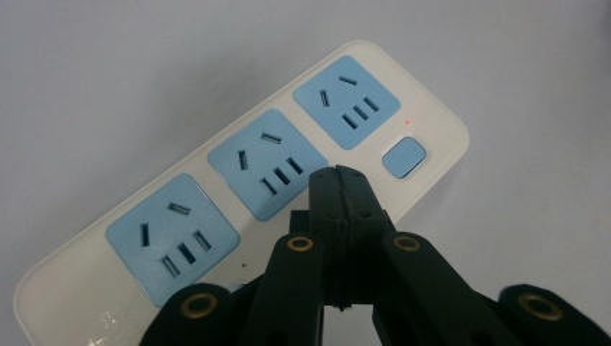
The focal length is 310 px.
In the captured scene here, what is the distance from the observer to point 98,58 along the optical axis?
0.16 m

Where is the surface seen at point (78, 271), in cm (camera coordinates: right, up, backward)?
(-7.4, -3.2, -10.1)

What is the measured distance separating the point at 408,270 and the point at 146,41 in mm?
175

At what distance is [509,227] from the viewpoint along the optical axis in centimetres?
14.8

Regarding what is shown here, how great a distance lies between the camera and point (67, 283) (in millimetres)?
100

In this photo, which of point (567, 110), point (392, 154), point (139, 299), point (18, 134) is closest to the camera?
point (139, 299)

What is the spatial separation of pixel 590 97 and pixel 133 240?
24.2cm

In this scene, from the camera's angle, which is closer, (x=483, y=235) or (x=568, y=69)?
(x=483, y=235)

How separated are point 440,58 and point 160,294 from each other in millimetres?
181

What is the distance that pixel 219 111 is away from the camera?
15.7 cm

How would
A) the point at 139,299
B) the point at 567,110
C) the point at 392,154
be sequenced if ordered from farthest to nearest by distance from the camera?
the point at 567,110, the point at 392,154, the point at 139,299

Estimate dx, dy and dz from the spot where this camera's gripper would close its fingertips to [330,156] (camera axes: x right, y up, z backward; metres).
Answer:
(0.000, 0.014, -0.007)

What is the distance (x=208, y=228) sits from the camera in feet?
0.35

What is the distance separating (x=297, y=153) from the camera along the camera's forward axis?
120 mm

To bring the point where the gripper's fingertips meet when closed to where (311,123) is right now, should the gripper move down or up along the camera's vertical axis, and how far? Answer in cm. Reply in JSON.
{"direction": "up", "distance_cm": 2.7}

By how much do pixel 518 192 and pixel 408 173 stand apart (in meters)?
0.07

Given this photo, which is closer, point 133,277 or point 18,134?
point 133,277

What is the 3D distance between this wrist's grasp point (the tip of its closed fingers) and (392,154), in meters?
0.03

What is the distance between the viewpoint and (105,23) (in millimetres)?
169

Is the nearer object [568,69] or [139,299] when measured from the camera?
[139,299]

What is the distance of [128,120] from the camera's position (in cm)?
15.1

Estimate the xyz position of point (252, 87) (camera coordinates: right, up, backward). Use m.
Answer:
(-0.028, 0.045, -0.163)

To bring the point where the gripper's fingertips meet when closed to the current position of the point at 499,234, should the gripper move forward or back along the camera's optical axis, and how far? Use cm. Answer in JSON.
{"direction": "forward", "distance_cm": 3.3}

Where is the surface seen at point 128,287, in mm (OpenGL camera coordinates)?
(-57, -37, -100)

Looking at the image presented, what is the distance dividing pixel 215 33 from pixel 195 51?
0.02m

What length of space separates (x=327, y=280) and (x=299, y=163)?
50 mm

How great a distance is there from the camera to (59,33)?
0.17 m
